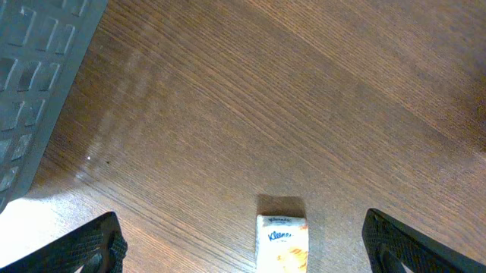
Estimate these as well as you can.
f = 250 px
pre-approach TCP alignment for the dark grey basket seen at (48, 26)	6.1 inches left and 2.6 inches up
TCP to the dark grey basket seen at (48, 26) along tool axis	5.6 inches
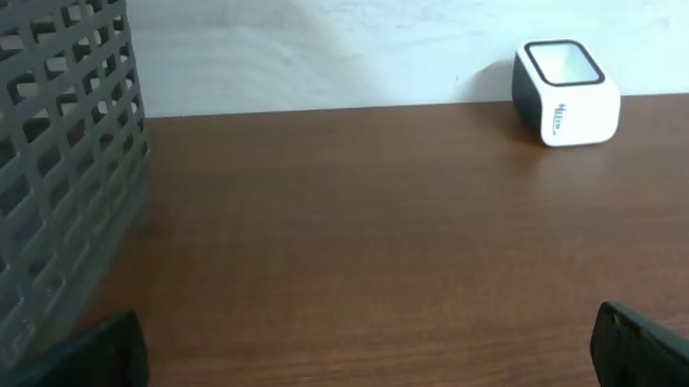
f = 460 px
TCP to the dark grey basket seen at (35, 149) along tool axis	6.2 inches
